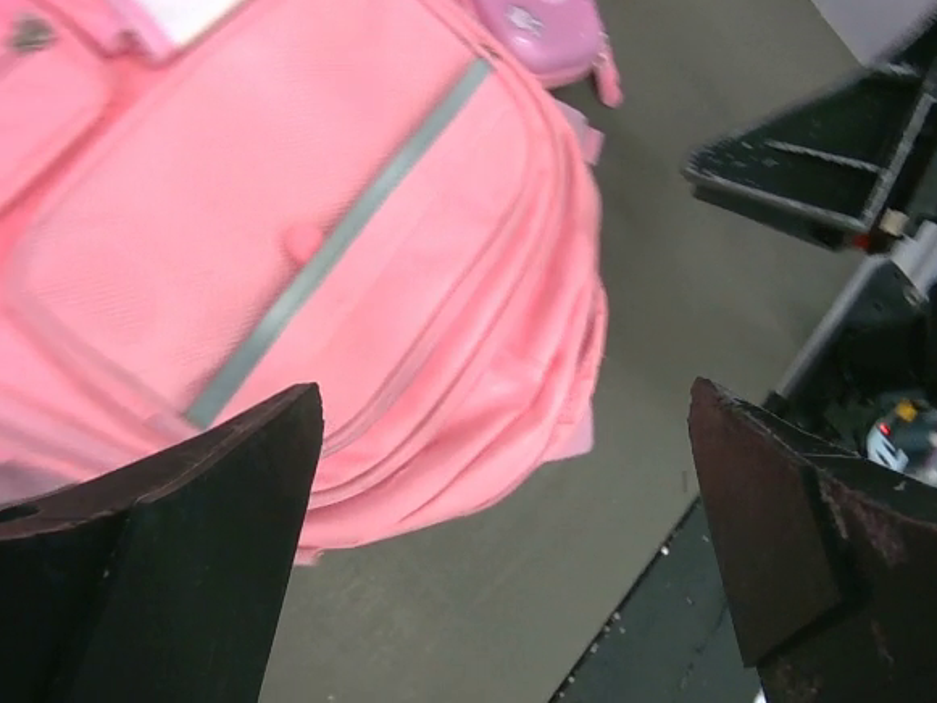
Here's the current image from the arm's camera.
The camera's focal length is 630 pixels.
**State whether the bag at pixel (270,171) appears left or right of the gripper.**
Relative to the end effector, the bag at pixel (270,171) falls on the left.

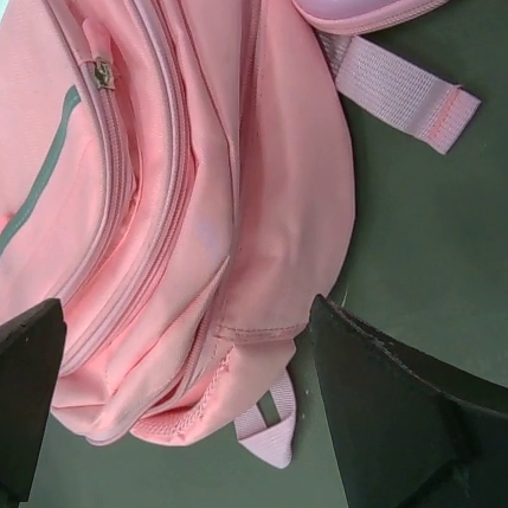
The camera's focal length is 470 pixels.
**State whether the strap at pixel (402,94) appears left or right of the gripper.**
Relative to the end effector, the strap at pixel (402,94) falls on the right.

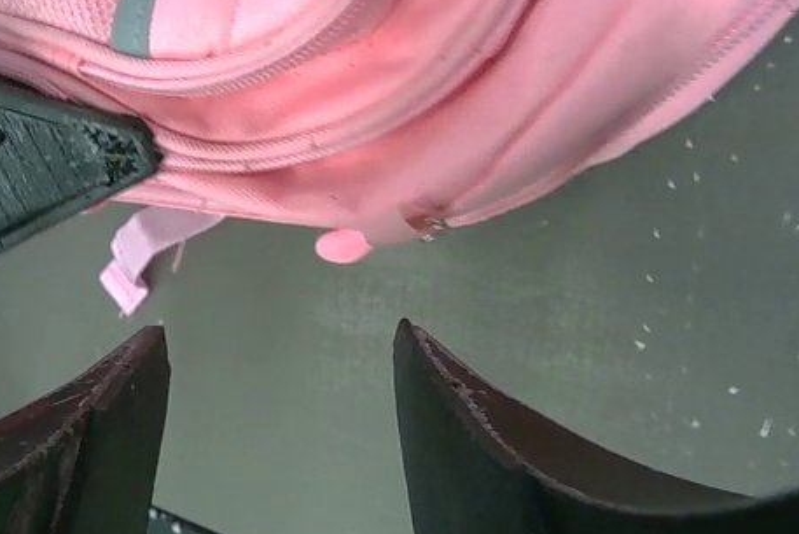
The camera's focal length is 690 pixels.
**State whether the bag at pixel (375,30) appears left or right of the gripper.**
Relative to the end effector, the bag at pixel (375,30) falls on the right.

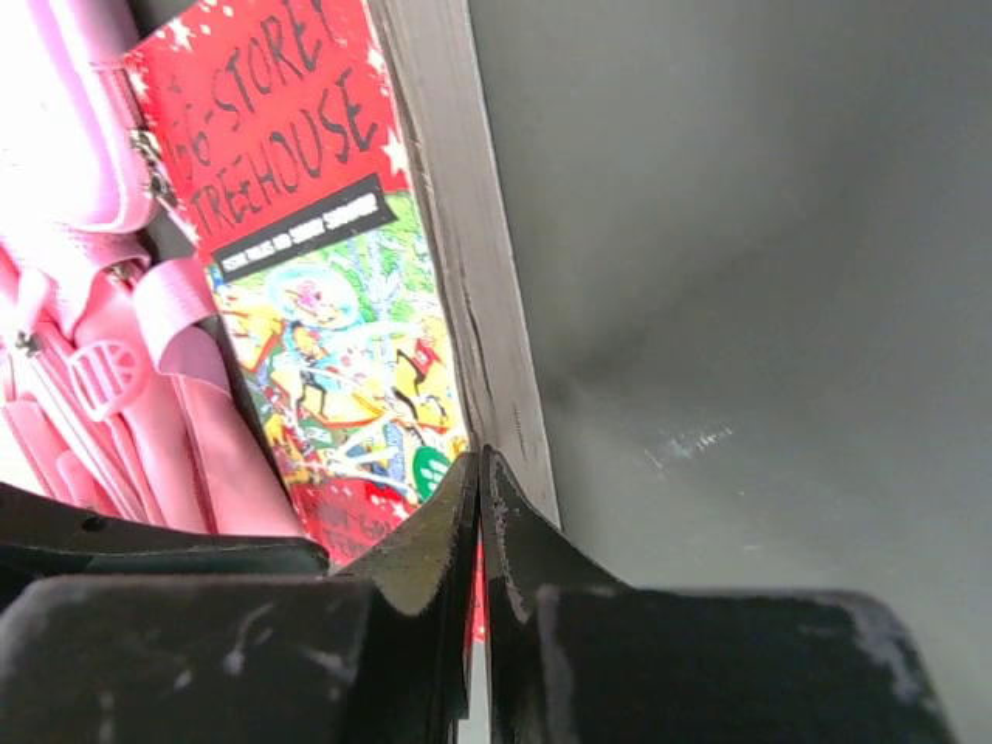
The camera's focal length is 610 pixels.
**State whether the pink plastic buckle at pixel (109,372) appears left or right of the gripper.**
Relative to the end effector, the pink plastic buckle at pixel (109,372) falls on the left.

